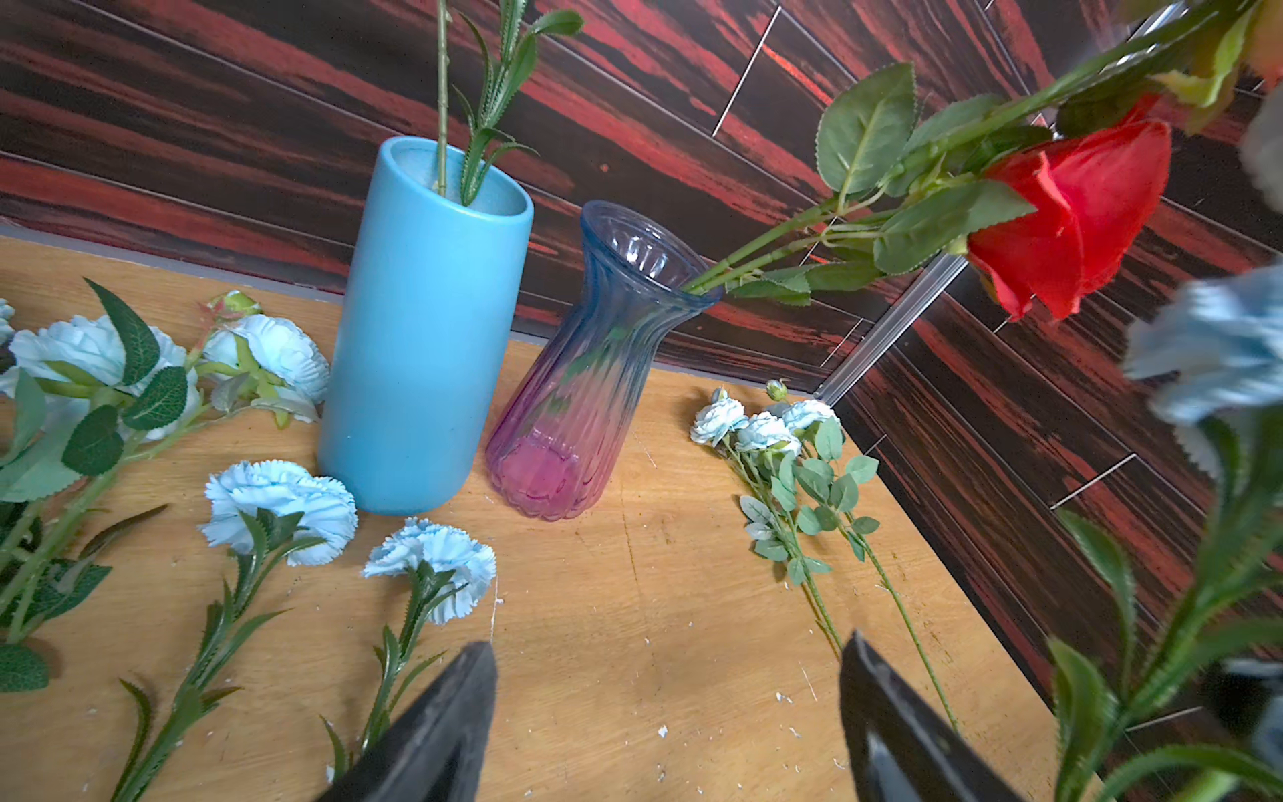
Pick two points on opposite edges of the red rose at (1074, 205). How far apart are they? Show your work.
Actual span ≈ 5.2 cm
Edges: (1047, 143), (1108, 281)
Span in pixels = √((1108 − 1047)² + (281 − 143)²) = 151 px
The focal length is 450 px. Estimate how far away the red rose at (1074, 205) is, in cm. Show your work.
Distance = focal length × actual span / span in pixels = 450 × 5.2 / 151 = 15.5 cm
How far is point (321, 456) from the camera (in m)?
0.297
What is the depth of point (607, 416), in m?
0.323
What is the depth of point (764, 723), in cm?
34.7
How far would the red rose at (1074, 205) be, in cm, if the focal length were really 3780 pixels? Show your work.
Distance = focal length × actual span / span in pixels = 3780 × 5.2 / 151 = 130.2 cm
